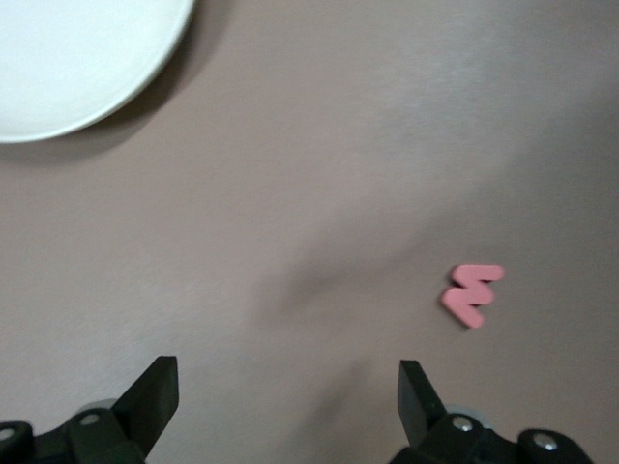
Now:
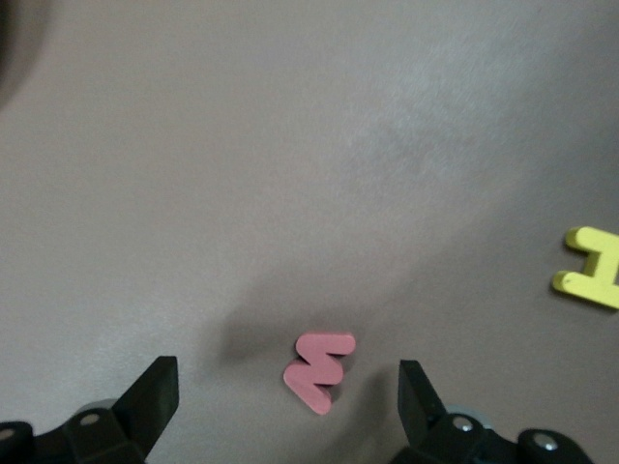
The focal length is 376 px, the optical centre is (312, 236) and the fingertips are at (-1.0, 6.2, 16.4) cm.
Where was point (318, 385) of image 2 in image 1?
[471, 305]
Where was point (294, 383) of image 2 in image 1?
[451, 304]
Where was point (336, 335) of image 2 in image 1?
[485, 266]
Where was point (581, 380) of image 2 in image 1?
out of view
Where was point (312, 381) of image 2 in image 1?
[466, 302]
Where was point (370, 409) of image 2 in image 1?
[518, 321]
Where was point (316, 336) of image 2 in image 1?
[469, 266]
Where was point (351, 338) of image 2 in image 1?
[498, 268]
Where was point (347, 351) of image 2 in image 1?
[496, 277]
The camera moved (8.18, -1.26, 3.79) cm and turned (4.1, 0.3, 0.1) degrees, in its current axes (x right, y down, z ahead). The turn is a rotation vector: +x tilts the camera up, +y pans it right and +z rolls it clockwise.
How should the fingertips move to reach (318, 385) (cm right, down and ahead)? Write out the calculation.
Same point in image 1: (471, 305)
Lens distortion: small
Corrected for the turn = (471, 305) rotated by (-4.1, -0.3, -0.1) degrees = (471, 333)
Disparity in x = 471 - 318 = 153 px
Pixels from centre = 471 - 312 = 159 px
Depth = (focal length · move right - pixels from centre · move ahead) / disparity = (376 · 8.18 - 159 · 3.79) / 153 = (3075.68 - 602.61) / 153 = 2473.07 / 153 = 16.2 cm
Right of the camera = (x - centre x) · depth / focal length = (318 - 312) · 16.2 / 376 = 0.3 cm
Down from the camera = (y - centre y) · depth / focal length = (385 - 236) · 16.2 / 376 = 6.4 cm
From the fingertips = (right, down, depth) - fingertips = (0.3, 6.4, 16.2) - (-1.0, 6.2, 16.4) = (1.3, 0.2, -0.2) cm
Would the fingertips close on that exact spot? yes
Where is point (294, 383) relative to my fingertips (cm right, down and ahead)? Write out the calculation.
Same point in image 1: (451, 304)
Lens distortion: small
Corrected for the turn = (451, 304) rotated by (-4.1, -0.3, -0.1) degrees = (451, 332)
Disparity in x = 451 - 294 = 157 px
Pixels from centre = 451 - 312 = 139 px
Depth = (focal length · move right - pixels from centre · move ahead) / disparity = (376 · 8.18 - 139 · 3.79) / 157 = (3075.68 - 526.81) / 157 = 2548.87 / 157 = 16.2 cm
Right of the camera = (x - centre x) · depth / focal length = (294 - 312) · 16.2 / 376 = -0.8 cm
Down from the camera = (y - centre y) · depth / focal length = (383 - 236) · 16.2 / 376 = 6.3 cm
From the fingertips = (right, down, depth) - fingertips = (-0.8, 6.3, 16.2) - (-1.0, 6.2, 16.4) = (0.2, 0.1, -0.2) cm
Would the fingertips close on that exact spot? yes
